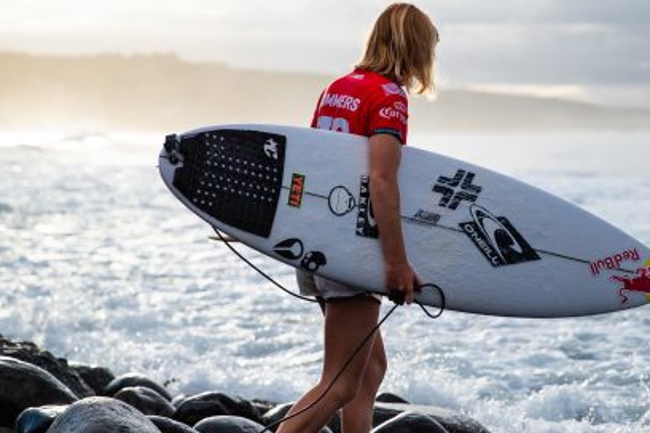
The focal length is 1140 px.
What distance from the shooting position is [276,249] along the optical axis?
4.63 m

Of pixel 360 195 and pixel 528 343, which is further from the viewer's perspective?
pixel 528 343

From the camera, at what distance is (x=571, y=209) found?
5132 millimetres

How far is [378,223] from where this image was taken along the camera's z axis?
13.0 ft

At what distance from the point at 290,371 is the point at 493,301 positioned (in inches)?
188

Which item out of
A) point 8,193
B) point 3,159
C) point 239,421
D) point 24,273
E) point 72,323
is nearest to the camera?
point 239,421

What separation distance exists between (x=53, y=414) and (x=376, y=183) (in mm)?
2319

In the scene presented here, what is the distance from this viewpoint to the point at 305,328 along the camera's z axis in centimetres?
1100

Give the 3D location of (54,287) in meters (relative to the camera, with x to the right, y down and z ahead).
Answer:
(-3.20, 0.84, 13.70)

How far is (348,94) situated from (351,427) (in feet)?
3.96

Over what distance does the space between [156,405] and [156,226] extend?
45.7 feet

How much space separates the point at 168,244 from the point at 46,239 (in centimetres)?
217

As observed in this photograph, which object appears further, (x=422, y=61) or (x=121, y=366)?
(x=121, y=366)

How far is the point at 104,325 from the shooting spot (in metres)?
11.5

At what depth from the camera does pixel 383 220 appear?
3952 mm

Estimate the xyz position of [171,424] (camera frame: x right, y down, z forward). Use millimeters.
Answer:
(-690, 933, 5190)

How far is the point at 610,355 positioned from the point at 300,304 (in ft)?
11.8

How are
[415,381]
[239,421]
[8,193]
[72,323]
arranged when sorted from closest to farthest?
[239,421] < [415,381] < [72,323] < [8,193]

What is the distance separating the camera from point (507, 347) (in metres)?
10.1

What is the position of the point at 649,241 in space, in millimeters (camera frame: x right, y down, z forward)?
(5054, 387, 17683)

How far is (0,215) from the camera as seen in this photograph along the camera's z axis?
21.6 metres

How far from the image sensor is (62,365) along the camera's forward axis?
22.7ft

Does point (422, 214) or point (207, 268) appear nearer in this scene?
point (422, 214)
